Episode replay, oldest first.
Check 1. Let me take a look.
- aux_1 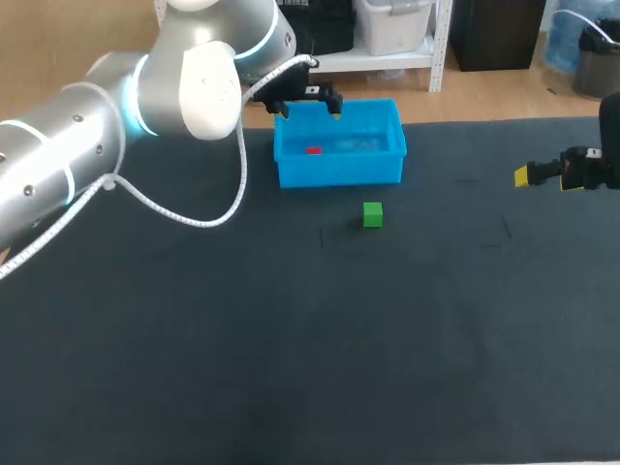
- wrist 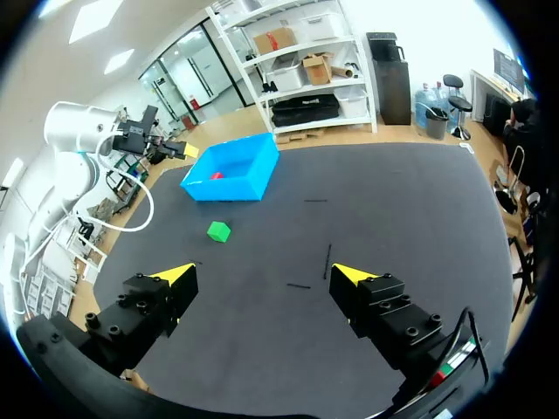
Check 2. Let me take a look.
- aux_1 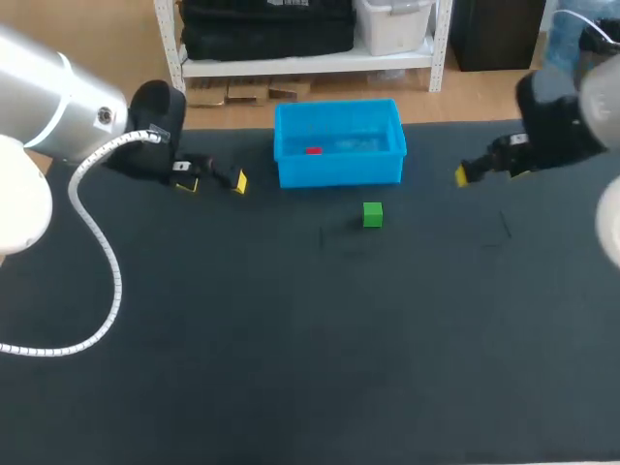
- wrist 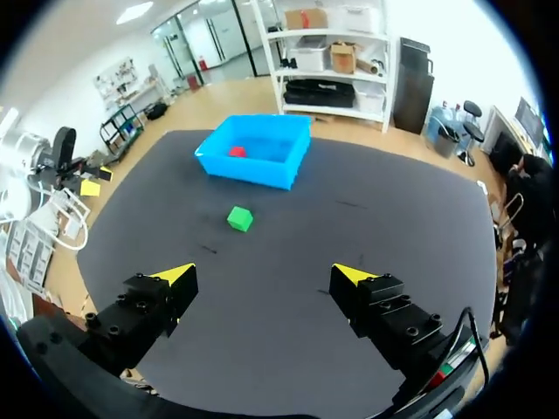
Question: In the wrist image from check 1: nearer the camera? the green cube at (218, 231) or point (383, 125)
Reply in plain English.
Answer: the green cube at (218, 231)

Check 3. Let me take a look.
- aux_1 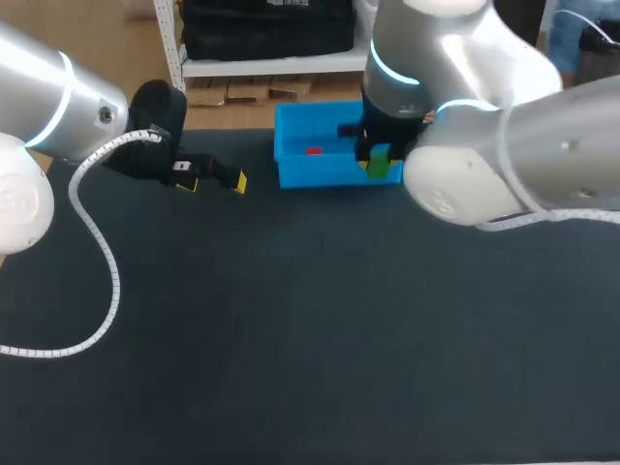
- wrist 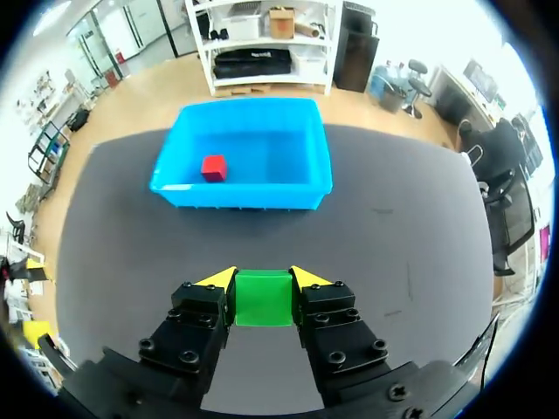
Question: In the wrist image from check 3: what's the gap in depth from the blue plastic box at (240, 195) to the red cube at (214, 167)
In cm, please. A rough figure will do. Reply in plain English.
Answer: Roughly 4 centimeters farther from the camera.

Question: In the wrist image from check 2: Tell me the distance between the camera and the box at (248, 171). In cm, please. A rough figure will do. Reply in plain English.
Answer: Maybe 36 centimeters.

